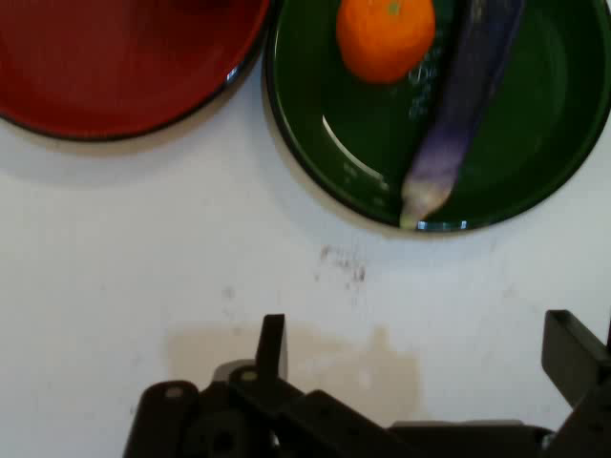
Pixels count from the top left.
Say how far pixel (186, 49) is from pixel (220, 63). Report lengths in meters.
roughly 0.029m
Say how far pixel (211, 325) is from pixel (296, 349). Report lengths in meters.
roughly 0.061m
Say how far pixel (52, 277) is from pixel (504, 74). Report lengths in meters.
roughly 0.344m
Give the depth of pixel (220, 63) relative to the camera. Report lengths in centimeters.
Pixel (220, 63) sits about 40.7cm away.
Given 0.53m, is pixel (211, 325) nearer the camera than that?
yes
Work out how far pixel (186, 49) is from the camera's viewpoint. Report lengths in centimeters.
Somewhere near 41.5cm.
